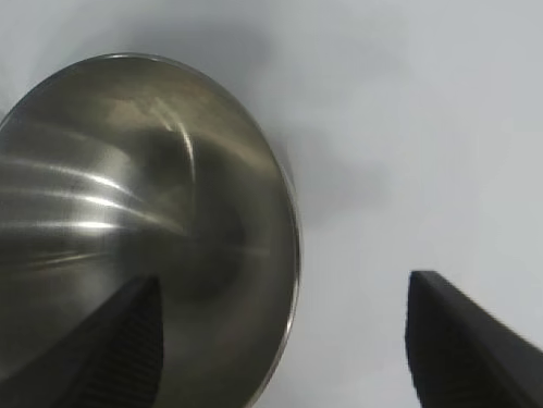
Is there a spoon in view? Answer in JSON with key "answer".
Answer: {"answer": "no"}
what is distance between the surface at (99,235) and the surface at (47,341)
Answer: Best guess: 6.9 centimeters.
Which of the bowl at pixel (130,238) and the surface at (133,390) is the camera farther from?
Answer: The bowl at pixel (130,238).
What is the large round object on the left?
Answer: A shiny metal bowl
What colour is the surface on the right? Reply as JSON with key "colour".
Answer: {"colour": "white"}
Can you measure the bowl at pixel (130,238) to the surface at (429,247)?
Answer: ~18.4 centimeters
